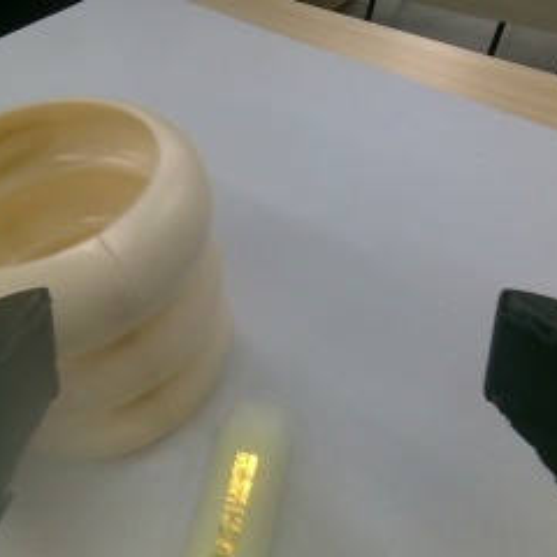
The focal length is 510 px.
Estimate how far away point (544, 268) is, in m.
0.228
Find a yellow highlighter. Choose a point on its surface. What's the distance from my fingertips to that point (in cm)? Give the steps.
Where the fingertips would meet: pixel (264, 307), depth ≈ 11.2 cm
Yellow highlighter: pixel (237, 514), depth ≈ 16.0 cm
Ahead = object depth − fingertip depth = 16.0 − 11.2 = 4.8 cm
Right of the fingertips ≈ -0.5 cm
Down from the fingertips ≈ 6.9 cm
Distance = √(ahead² + right² + down²) = √(4.8² + (-0.5)² + 6.9²) = 8.4 cm
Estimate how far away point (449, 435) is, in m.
0.184
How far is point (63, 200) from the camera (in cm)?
19.9
